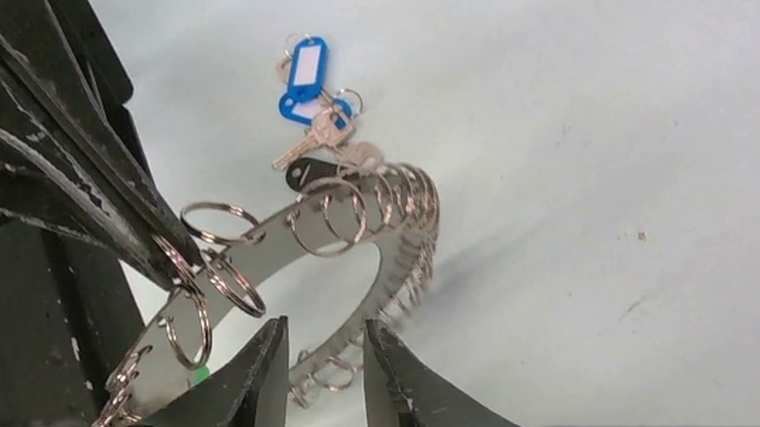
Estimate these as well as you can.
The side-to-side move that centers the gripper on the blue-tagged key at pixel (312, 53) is 10mm left.
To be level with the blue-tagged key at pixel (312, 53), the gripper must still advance 246mm.
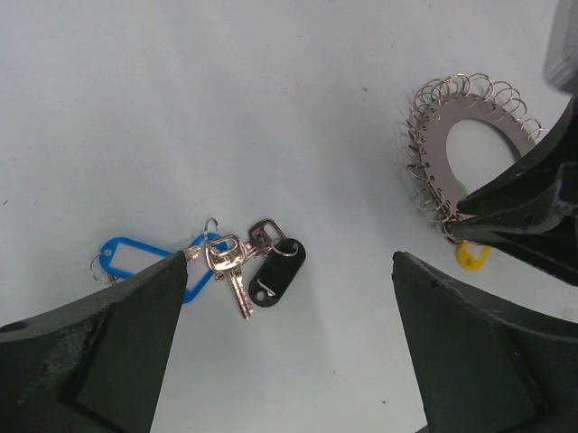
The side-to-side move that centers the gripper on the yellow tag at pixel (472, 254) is 146mm right.
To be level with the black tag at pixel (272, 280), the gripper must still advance 31mm.
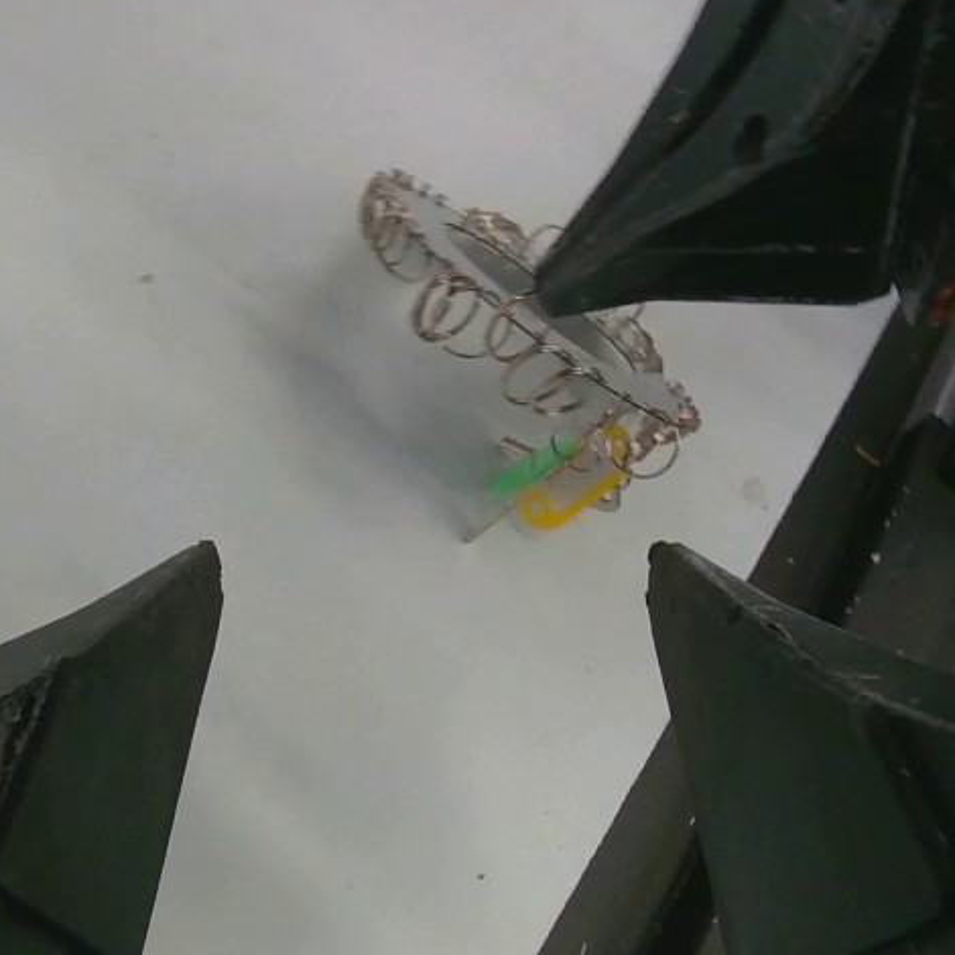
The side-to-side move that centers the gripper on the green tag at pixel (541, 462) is 36mm right.
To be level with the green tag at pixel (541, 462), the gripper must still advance 94mm.
